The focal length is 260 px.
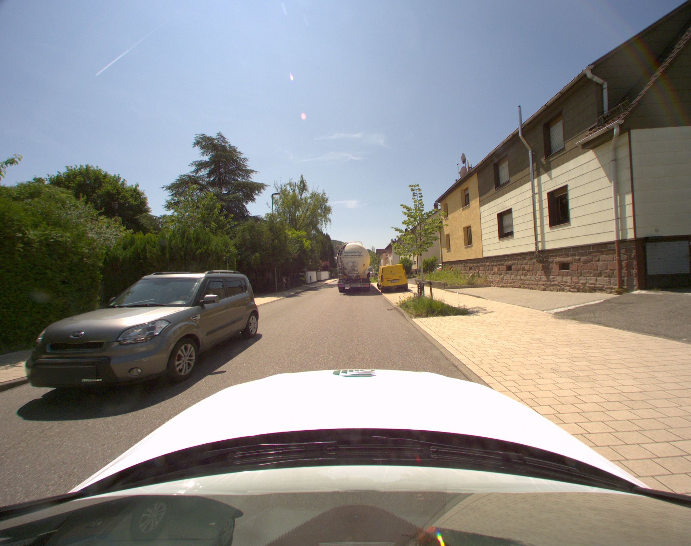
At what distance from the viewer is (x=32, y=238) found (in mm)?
5404

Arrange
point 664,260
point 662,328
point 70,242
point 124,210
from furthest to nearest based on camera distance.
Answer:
point 124,210
point 664,260
point 70,242
point 662,328

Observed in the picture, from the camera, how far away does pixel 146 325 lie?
12.1ft

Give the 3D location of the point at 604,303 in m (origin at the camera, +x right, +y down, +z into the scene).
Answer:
(7.14, 0.89, 7.28)

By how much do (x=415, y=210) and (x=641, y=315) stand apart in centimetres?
670

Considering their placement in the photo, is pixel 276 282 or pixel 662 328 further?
pixel 276 282

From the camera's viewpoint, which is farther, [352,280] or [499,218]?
[352,280]

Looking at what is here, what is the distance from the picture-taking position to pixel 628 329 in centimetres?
536

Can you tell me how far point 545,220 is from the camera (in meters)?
11.0

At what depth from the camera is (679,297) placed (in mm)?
6310

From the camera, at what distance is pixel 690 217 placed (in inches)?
294

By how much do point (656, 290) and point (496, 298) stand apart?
439 centimetres

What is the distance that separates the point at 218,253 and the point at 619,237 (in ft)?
50.3

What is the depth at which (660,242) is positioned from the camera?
746 centimetres

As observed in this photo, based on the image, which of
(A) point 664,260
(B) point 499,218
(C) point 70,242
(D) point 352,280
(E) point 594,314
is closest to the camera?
(C) point 70,242

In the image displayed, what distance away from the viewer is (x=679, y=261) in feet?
24.2

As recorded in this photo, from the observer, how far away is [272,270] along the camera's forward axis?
69.0ft

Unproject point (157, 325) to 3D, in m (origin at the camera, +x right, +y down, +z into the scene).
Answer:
(-2.87, 0.80, 3.84)

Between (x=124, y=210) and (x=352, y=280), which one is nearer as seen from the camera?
(x=352, y=280)

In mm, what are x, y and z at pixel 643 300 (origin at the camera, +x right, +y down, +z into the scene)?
(7586, 727, 6689)

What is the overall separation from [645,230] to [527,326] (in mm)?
5252

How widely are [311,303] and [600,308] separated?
36.2 feet

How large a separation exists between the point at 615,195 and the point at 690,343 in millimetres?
5645
